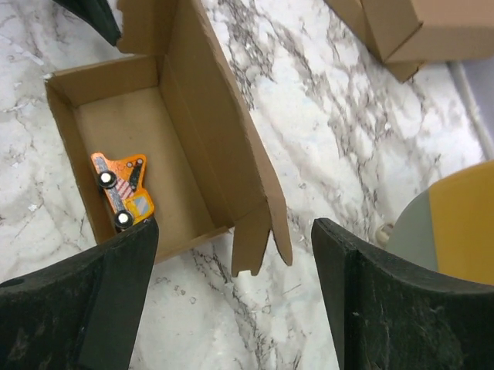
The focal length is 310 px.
Which is closer to the gripper's jaws: the box at (x=167, y=104), or the cardboard at (x=402, y=73)? -> the box
how far to the orange toy car from the fingertips -> ~0.170 m
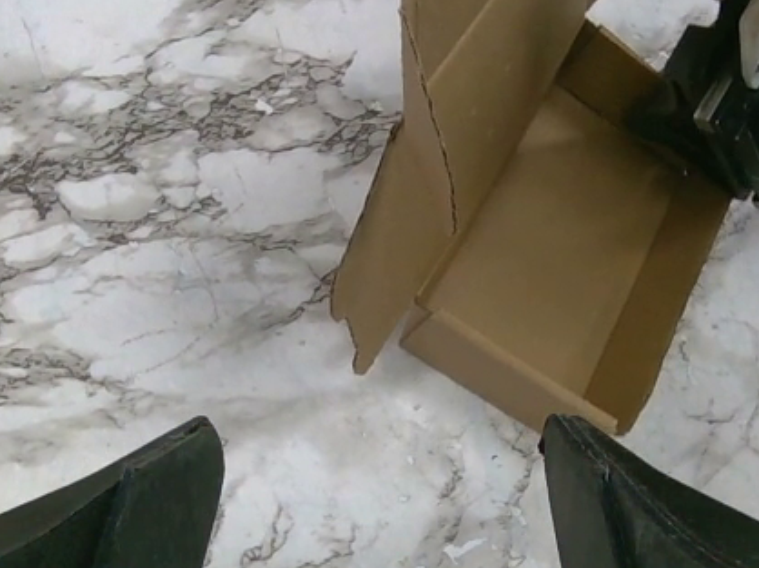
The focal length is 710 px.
how far to the cardboard at (x=538, y=247) from the fingertips -> ~0.230 m
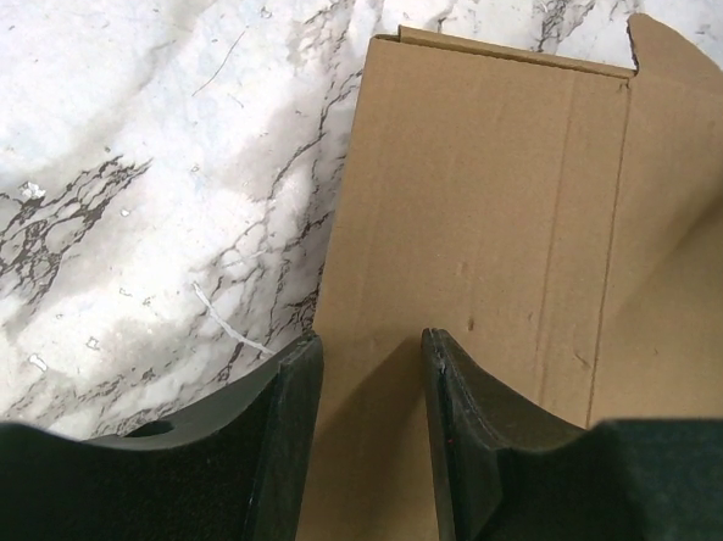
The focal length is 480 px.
how far to the cardboard at (x=543, y=207) from the fingertips -> ~0.071 m
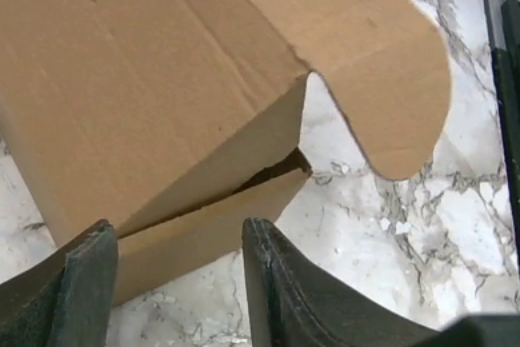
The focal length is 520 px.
how far to the cardboard at (x=142, y=38) from the fingertips -> ~0.069 m
